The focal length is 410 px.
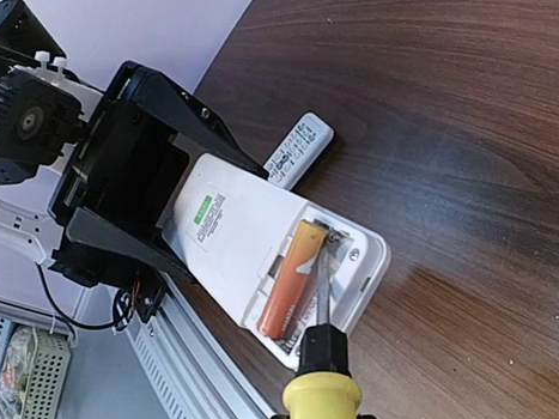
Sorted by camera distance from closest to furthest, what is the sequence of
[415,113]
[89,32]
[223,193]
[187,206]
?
[223,193] → [187,206] → [415,113] → [89,32]

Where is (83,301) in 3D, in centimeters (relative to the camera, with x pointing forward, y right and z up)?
(76.6, -41.1, -18.7)

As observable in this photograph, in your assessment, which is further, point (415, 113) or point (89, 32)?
point (89, 32)

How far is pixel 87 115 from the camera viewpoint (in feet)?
0.72

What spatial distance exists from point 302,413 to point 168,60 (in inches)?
29.75

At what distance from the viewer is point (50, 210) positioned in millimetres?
204

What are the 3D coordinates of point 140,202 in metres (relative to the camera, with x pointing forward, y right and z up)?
(0.235, -0.083, 0.004)

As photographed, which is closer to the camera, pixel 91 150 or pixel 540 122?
pixel 91 150

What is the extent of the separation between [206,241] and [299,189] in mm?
250

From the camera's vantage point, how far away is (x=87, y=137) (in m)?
0.21

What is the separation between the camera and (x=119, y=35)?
0.66 m

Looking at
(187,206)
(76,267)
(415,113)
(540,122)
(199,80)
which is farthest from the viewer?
(199,80)

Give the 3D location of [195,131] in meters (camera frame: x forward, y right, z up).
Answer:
(0.193, -0.041, 0.038)

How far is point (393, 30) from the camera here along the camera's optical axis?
0.41 m

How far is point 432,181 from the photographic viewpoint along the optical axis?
31.3 centimetres

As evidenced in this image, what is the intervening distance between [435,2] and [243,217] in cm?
35.9

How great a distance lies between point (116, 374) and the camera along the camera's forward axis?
0.57 metres

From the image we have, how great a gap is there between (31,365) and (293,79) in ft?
2.40

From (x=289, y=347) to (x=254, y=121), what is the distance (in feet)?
1.42

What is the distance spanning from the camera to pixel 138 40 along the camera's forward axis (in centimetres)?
67.9

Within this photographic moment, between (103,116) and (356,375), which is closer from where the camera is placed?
(103,116)

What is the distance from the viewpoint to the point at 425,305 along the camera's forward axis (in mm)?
280

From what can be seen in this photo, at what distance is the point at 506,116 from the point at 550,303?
0.494 ft
